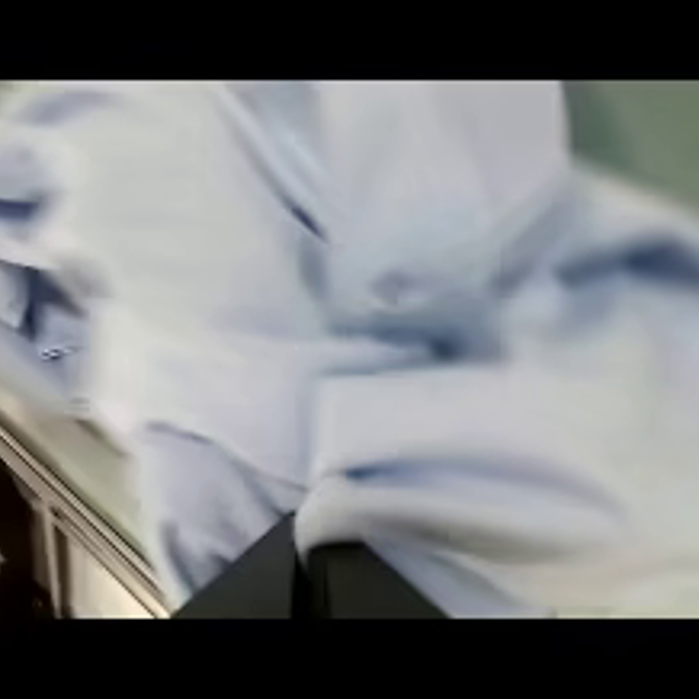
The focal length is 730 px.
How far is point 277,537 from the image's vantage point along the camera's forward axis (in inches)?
6.87

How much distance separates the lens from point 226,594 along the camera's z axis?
0.137m

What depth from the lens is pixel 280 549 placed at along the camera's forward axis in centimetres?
16.2

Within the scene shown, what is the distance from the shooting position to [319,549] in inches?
6.51
